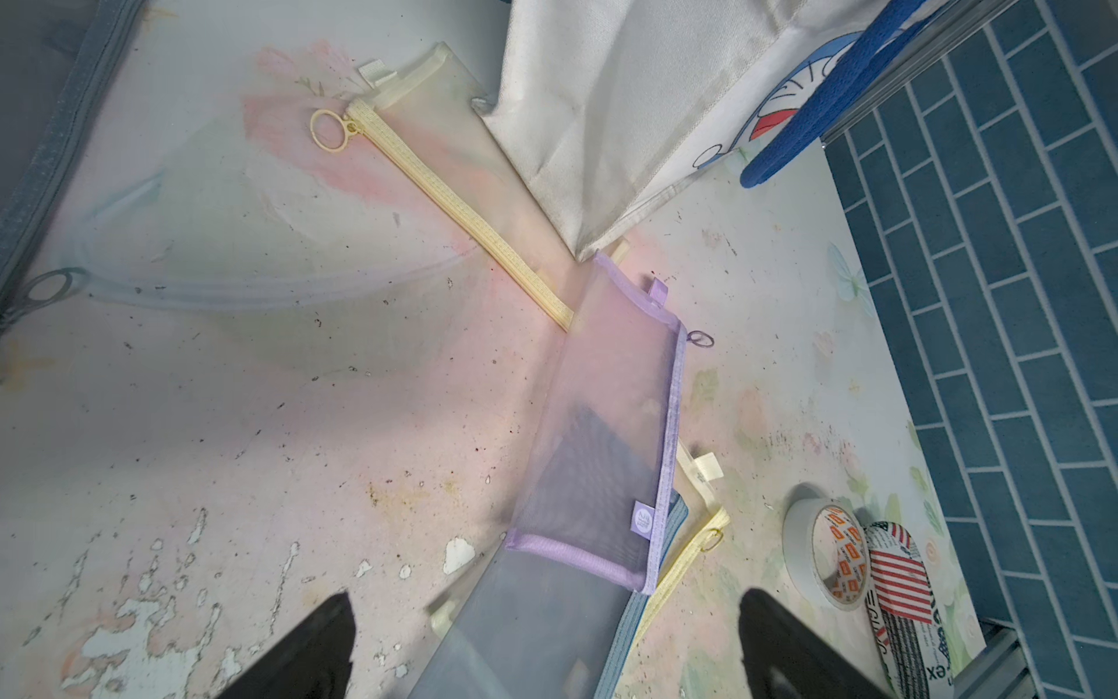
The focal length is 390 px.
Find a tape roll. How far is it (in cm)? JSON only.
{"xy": [836, 588], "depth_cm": 38.6}
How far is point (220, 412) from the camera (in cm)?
21.4
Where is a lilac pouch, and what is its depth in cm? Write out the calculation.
Position in the image: (603, 449)
Edge pixels: (579, 568), (657, 293)
Size in the image = sqrt((657 - 579)**2 + (568 - 293)**2) = 286 px
Actual size ~ 23.0 cm
Depth = focal length * actual size / size in the image = 390 * 23.0 / 286 = 31.4 cm
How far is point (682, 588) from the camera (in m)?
0.314
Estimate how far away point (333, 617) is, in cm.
8.5
